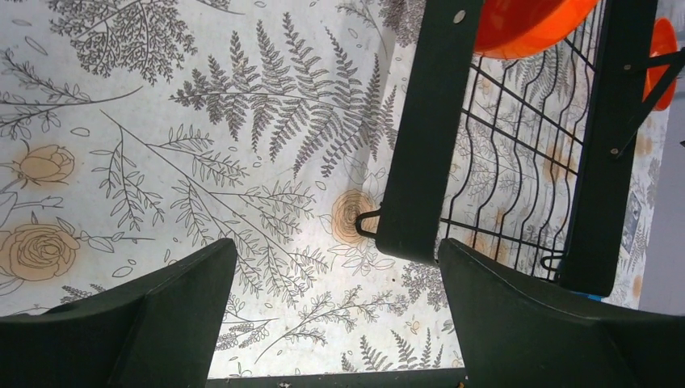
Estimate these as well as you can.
What's the depth of the orange bowl located at (524,26) in this frame (millimeters)? Digits only. 219
I'm aiming for the orange bowl located at (524,26): left or right from here? right
